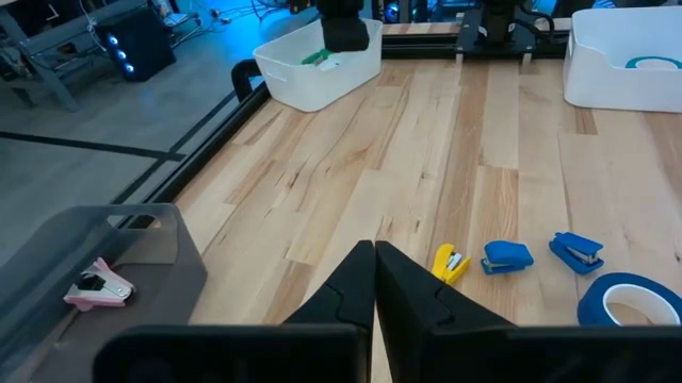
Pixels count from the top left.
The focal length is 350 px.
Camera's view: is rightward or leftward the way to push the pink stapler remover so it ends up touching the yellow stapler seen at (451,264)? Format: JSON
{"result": "rightward"}
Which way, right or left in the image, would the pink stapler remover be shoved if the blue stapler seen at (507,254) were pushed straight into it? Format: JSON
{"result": "left"}
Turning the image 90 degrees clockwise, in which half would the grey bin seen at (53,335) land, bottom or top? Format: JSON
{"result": "top"}
